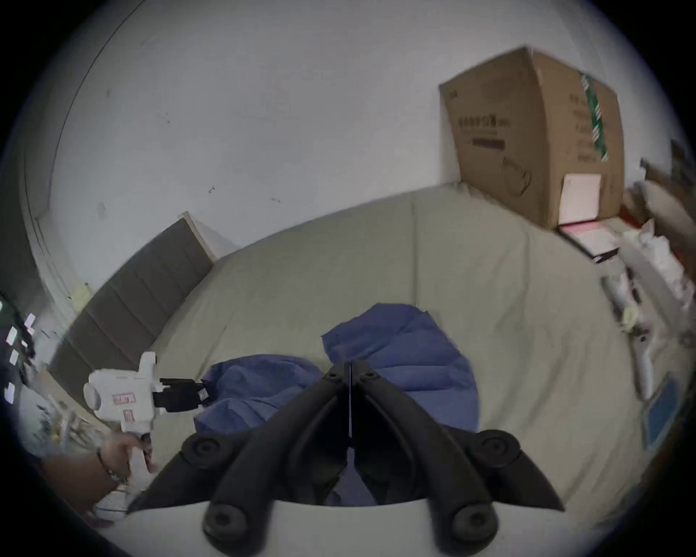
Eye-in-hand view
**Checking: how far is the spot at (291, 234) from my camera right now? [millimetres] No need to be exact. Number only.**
895

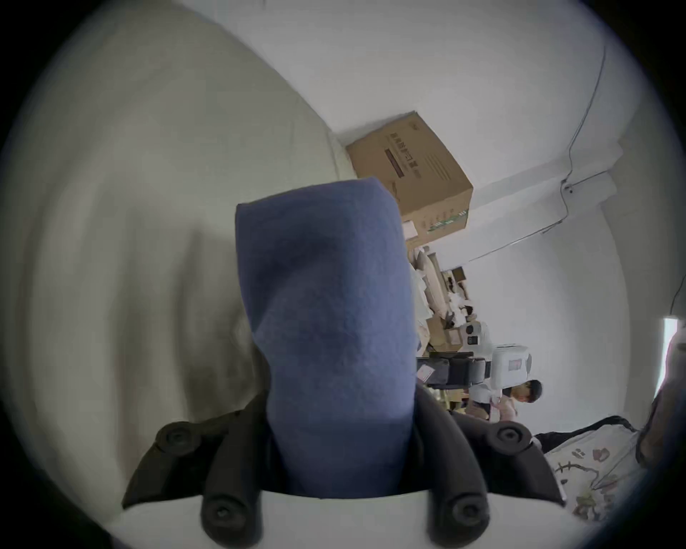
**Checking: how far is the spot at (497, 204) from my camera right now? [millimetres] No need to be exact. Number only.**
2060

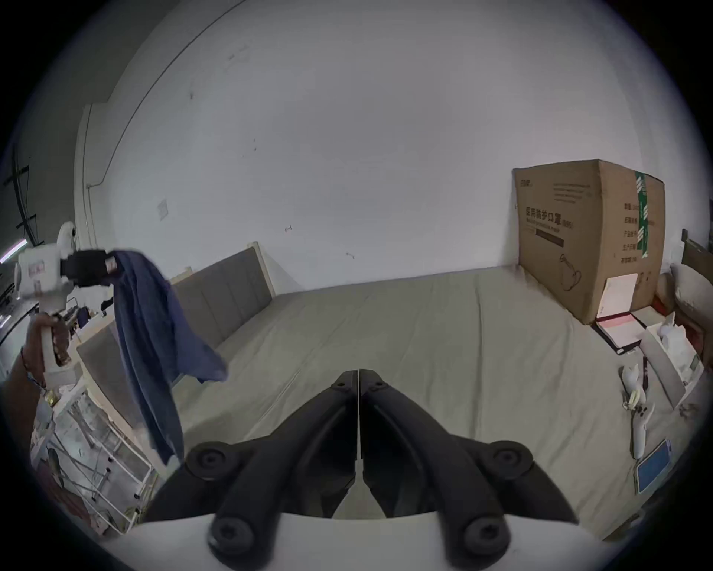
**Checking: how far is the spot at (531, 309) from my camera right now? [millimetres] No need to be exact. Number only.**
558

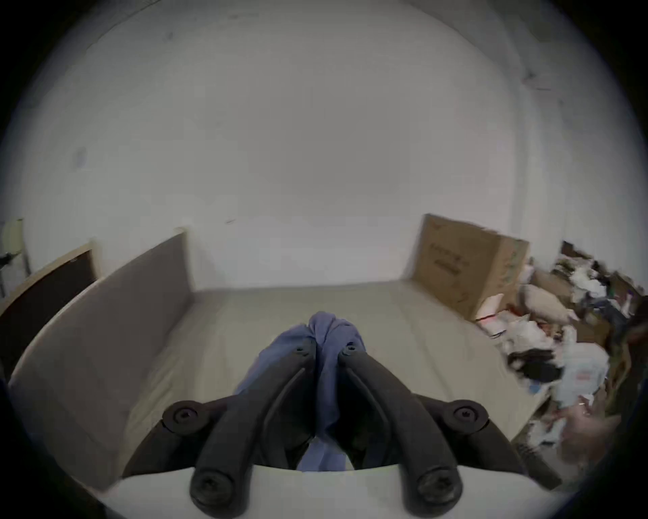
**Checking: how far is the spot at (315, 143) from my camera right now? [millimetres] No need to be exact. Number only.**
901

